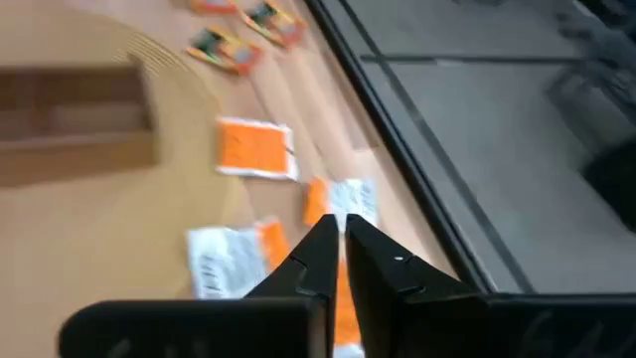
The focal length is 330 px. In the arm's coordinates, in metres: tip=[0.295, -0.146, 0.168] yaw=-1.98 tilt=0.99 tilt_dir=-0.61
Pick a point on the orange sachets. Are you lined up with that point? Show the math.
Orange sachets: pixel (255, 149)
Where the gripper would land if lowered straight down: (262, 327)
Offset right in the picture: about -0.025 m
Offset up in the picture: about 0.170 m
Picture right, in the arm's axes = (cos(yaw), sin(yaw)) = (cos(-1.98), sin(-1.98)) = (-0.398, -0.917)
Picture up, in the arm's axes = (-sin(yaw), cos(yaw)) = (0.917, -0.398)
Move = offset right * picture right + offset up * picture up = -0.025 * (-0.398, -0.917) + 0.170 * (0.917, -0.398) = (0.166, -0.045) m
Goal = tip + move = (0.295, -0.146) + (0.166, -0.045) = (0.461, -0.191) m
Length of the move = sqrt(0.166^2 + (-0.045)^2) = 0.172 m
Lined up (within 0.02 m)? 0.172 >= 0.02, so no
